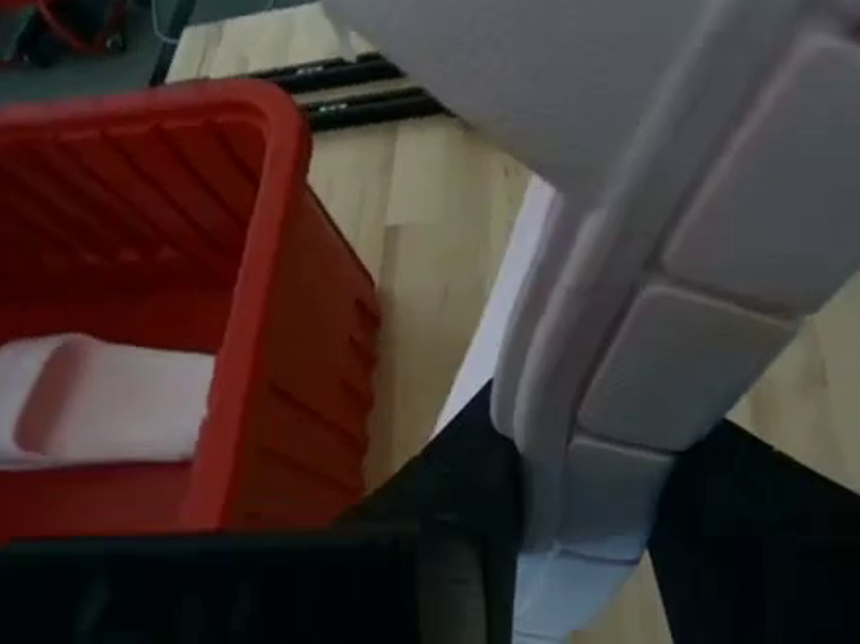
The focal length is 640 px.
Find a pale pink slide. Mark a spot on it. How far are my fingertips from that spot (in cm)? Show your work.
Where the fingertips would meet: at (576, 408), depth ~ 11.0 cm
Pale pink slide: at (69, 400), depth ~ 49.0 cm
Ahead = object depth - fingertip depth = 49.0 - 11.0 = 38.0 cm
Right of the fingertips ~ -35.8 cm
Down from the fingertips ~ 6.1 cm
Distance = sqrt(ahead**2 + right**2 + down**2) = sqrt(38.0**2 + (-35.8)**2 + 6.1**2) = 52.6 cm
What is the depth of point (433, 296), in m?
0.502
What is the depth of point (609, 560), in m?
0.093
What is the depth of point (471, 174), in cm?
54.6
